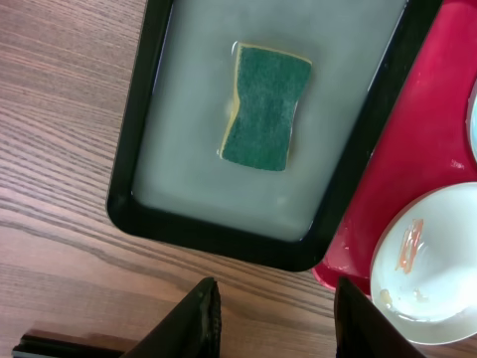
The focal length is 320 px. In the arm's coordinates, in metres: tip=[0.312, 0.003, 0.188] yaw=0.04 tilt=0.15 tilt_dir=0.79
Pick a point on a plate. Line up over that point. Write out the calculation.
Plate: at (454, 258)
Where the gripper would land: (252, 148)
Offset right in the image ≈ 0.217 m
Offset up in the image ≈ -0.134 m
Image right, in the arm's axes = (cos(yaw), sin(yaw)) = (cos(0.04), sin(0.04)) = (0.999, 0.040)
Image up, in the arm's axes = (-sin(yaw), cos(yaw)) = (-0.040, 0.999)
Move = offset right × image right + offset up × image up = 0.217 × (0.999, 0.040) + (-0.134) × (-0.040, 0.999) = (0.222, -0.125) m
Target = tip + move = (0.312, 0.003) + (0.222, -0.125) = (0.534, -0.122) m
Length of the move = √(0.222² + (-0.125)²) = 0.255 m
Lined up already (within 0.02 m)? 0.255 ≥ 0.02, so no
